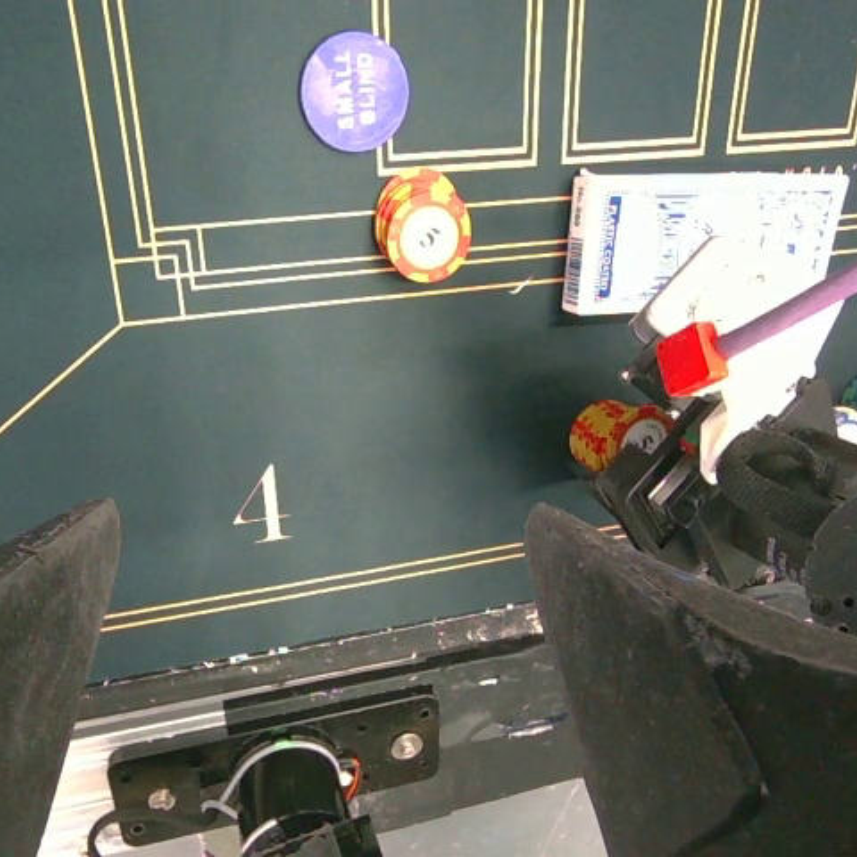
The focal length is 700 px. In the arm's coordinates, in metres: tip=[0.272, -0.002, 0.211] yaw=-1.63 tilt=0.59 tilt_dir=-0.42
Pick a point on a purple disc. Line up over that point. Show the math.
Purple disc: at (356, 88)
Where the gripper would land: (228, 343)
Error right in the picture ~ 0.056 m
Error up in the picture ~ 0.112 m
Picture right, in the arm's axes = (cos(yaw), sin(yaw)) = (cos(-1.63), sin(-1.63)) = (-0.059, -0.998)
Picture up, in the arm's axes = (-sin(yaw), cos(yaw)) = (0.998, -0.059)
Move = error right * picture right + error up * picture up = 0.056 * (-0.059, -0.998) + 0.112 * (0.998, -0.059) = (0.108, -0.062) m
Target = tip + move = (0.272, -0.002) + (0.108, -0.062) = (0.380, -0.064) m
Distance to move = sqrt(0.108**2 + (-0.062)**2) = 0.125 m
Lined up before the move (within 0.02 m)? 0.125 >= 0.02, so no
